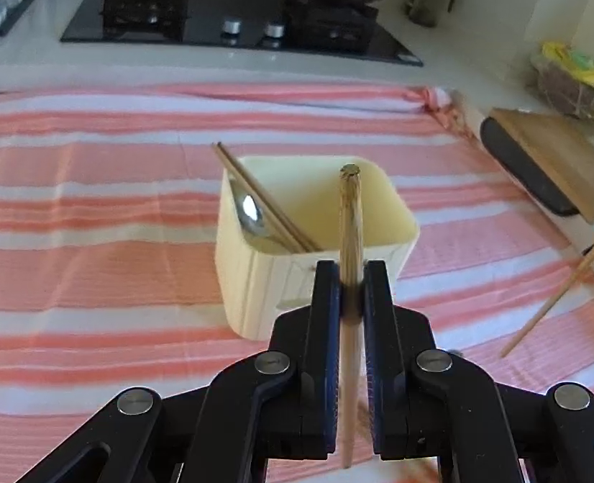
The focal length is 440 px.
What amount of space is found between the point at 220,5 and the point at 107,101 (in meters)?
0.459

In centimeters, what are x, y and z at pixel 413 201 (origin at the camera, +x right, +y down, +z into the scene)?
(16.5, -5.4, 61.3)

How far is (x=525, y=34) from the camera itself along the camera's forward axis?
0.868 m

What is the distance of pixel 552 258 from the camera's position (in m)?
0.566

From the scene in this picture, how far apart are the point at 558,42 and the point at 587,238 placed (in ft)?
2.123

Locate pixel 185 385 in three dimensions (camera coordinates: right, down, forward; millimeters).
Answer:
(-98, 127, 366)

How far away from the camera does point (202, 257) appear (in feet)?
1.547

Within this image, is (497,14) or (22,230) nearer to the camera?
(22,230)

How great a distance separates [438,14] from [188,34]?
2.575ft

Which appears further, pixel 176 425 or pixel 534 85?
pixel 534 85

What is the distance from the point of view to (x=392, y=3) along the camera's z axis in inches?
47.85

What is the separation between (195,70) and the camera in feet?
2.174

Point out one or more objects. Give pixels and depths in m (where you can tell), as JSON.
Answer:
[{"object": "cream rectangular plastic utensil holder", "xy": [394, 222], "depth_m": 0.407}, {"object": "pink-and-white striped cloth", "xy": [78, 261], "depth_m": 0.425}, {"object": "slim light wooden chopstick", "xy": [349, 254]}, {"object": "shiny metal spoon", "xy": [252, 211], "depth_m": 0.401}]

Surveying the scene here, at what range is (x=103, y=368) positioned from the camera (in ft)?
1.171

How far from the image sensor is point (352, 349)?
0.124 meters

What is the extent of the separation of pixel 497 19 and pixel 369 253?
36.51 inches

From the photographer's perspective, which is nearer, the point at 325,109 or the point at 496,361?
the point at 496,361

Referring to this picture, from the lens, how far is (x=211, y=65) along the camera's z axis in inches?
26.71
